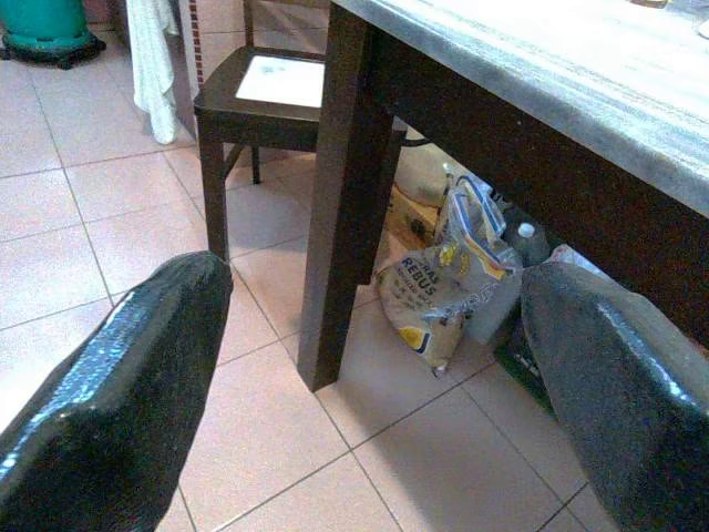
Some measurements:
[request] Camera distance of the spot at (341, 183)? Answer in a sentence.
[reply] It's roughly 54.5 centimeters from the lens.
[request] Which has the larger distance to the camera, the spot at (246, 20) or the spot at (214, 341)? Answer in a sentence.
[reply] It would be the spot at (246, 20).
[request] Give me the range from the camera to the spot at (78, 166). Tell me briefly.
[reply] Roughly 129.5 centimeters from the viewpoint.
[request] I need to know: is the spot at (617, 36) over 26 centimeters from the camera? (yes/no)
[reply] yes
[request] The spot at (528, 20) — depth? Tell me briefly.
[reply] 36.1 centimeters from the camera.
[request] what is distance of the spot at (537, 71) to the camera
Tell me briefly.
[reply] Somewhere near 27.6 centimeters.
